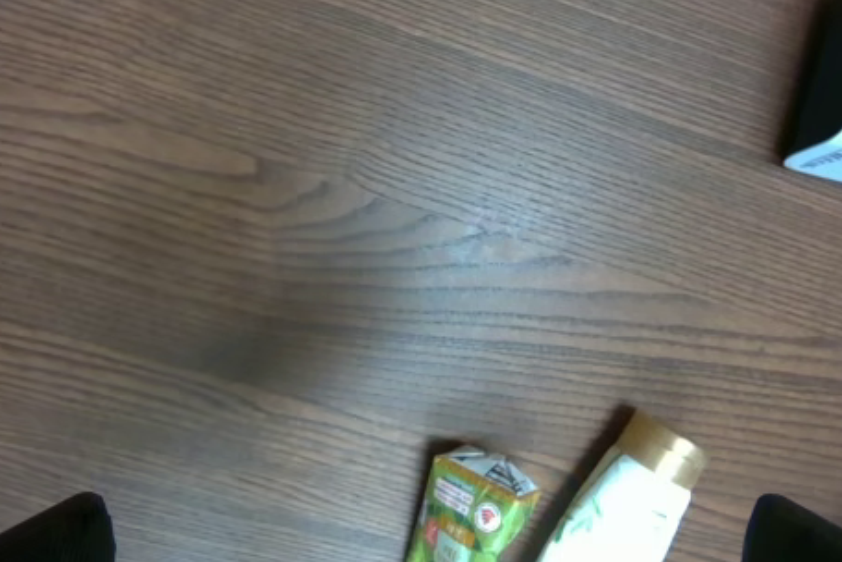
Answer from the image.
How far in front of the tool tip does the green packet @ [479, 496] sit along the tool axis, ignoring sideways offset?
17.1 centimeters.
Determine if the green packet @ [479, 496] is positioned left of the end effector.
Nope.
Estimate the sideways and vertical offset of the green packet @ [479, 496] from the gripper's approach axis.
3.2 centimeters right / 15.1 centimeters down.
